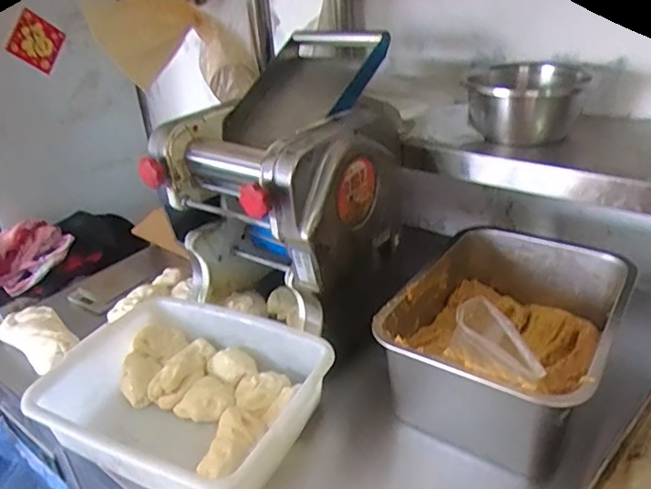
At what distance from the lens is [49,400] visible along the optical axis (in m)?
0.729

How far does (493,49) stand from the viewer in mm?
1016

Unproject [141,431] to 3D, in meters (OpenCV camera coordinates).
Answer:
(-0.273, 0.277, 0.806)

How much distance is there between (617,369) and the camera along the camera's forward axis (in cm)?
80.0

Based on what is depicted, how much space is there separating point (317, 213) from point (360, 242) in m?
0.129

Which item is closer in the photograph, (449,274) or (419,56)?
(449,274)

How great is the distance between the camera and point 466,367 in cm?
61.4

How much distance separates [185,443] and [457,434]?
1.336 feet

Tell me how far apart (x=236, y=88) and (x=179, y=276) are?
372mm

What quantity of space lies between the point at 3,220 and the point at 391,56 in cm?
130.2

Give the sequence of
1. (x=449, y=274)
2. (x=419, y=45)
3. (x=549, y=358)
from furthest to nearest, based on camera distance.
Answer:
(x=419, y=45), (x=449, y=274), (x=549, y=358)

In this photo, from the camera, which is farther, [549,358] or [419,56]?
[419,56]

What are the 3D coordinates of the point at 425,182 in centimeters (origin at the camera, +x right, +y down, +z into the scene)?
(21.8, -13.7, 118.5)

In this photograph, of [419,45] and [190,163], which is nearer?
[190,163]

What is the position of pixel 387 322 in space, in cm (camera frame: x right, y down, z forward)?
(8.0, 10.1, 70.3)

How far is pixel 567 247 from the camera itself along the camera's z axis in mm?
833

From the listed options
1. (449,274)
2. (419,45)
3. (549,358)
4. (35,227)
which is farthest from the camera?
(35,227)

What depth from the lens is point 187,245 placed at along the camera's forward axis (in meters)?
0.897

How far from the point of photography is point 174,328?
0.865 meters

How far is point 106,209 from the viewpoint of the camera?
1.770 metres

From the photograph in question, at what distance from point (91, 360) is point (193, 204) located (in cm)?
27.2

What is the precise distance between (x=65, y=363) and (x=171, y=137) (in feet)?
1.161

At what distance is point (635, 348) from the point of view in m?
0.829
